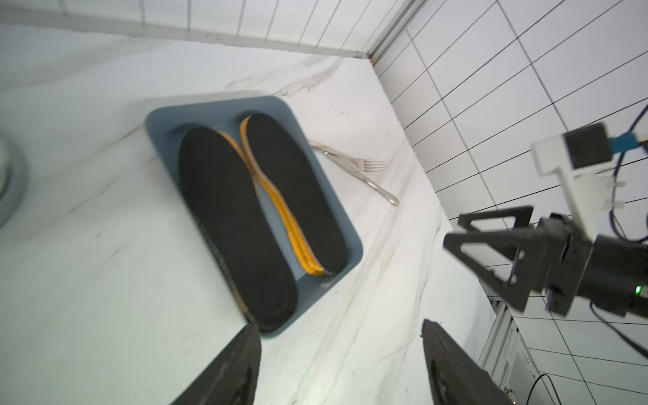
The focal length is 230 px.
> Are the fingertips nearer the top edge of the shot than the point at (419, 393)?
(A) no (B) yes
B
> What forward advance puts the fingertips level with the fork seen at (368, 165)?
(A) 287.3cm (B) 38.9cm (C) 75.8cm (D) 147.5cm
B
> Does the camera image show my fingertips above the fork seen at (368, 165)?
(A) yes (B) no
B
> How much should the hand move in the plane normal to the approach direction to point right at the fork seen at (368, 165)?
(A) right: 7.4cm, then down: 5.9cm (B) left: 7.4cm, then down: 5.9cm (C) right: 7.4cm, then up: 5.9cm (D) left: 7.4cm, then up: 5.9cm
A
